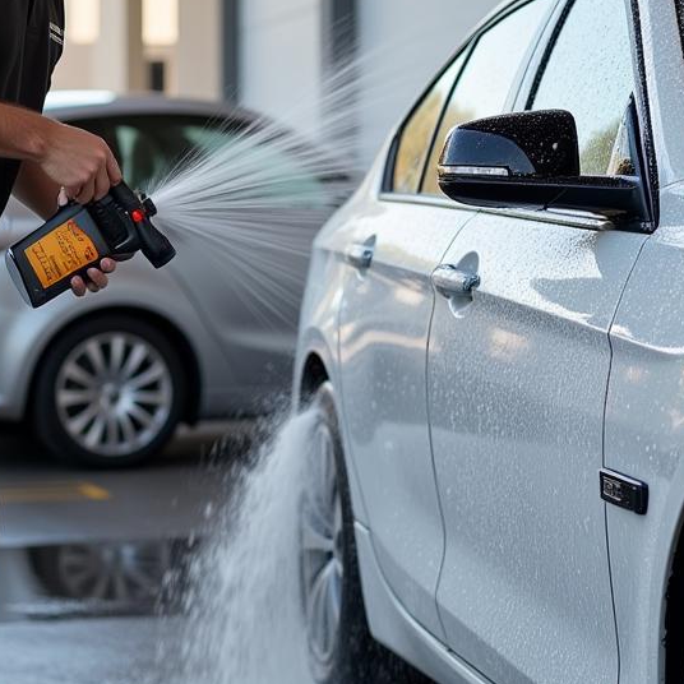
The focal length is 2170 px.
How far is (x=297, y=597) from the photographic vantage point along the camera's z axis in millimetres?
5432

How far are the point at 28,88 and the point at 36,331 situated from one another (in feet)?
17.9

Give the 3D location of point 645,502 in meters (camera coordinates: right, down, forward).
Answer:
(0.42, 0.22, 2.99)

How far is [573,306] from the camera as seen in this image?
3.34 meters

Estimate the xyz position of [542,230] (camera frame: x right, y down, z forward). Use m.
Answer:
(0.34, -0.19, 3.65)

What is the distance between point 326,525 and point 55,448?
460 cm

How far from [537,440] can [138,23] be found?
2317cm

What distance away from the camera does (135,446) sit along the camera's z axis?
967 centimetres

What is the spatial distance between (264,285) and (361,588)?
5.10m

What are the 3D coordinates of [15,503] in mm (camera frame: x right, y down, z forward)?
(-1318, 653, 8745)

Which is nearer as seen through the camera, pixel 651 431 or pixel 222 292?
pixel 651 431

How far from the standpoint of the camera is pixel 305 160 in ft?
30.6

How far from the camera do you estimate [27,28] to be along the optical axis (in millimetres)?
3948

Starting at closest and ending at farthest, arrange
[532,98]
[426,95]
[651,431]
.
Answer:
[651,431] → [532,98] → [426,95]

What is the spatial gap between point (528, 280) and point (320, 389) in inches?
63.4

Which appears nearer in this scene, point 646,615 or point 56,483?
point 646,615

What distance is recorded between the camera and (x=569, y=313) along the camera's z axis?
11.0 feet

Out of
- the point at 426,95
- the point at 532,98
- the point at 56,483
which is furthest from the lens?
the point at 56,483

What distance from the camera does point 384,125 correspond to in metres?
12.6

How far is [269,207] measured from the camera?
9122 mm

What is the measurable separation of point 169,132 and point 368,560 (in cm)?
570

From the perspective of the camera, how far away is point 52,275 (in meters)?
3.92

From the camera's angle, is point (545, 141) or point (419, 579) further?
point (419, 579)
